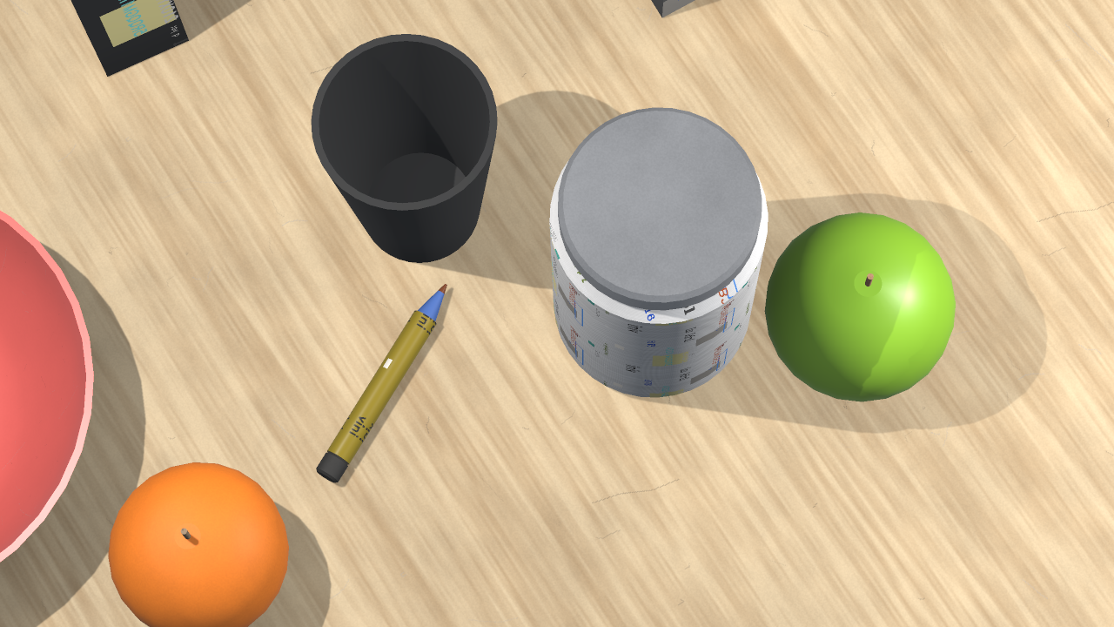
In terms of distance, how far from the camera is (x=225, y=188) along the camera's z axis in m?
1.21

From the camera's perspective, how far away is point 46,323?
3.832ft

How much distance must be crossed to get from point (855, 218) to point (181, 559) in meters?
0.30

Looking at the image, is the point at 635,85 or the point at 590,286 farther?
the point at 635,85

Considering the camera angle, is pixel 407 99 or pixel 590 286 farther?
pixel 407 99

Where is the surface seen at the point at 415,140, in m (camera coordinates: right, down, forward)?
(-0.060, -0.073, 1.198)

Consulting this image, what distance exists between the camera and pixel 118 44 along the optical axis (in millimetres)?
1199

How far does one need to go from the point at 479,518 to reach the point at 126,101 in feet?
0.79

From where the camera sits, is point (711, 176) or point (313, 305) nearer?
point (711, 176)

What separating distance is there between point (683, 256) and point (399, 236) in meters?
0.15

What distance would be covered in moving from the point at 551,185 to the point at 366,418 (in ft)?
0.43

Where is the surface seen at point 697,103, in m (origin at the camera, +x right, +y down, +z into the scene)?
(0.061, -0.091, 1.219)

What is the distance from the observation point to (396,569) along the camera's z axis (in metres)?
1.17

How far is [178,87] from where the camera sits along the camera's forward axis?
122.4 cm

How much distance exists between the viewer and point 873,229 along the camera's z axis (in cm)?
113.6

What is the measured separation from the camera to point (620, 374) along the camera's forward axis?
1.15 m

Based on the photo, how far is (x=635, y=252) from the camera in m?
1.05

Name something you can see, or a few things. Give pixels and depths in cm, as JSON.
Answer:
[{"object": "cup", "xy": [408, 142], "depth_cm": 119.9}, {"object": "jar", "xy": [656, 251], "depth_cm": 105.2}]
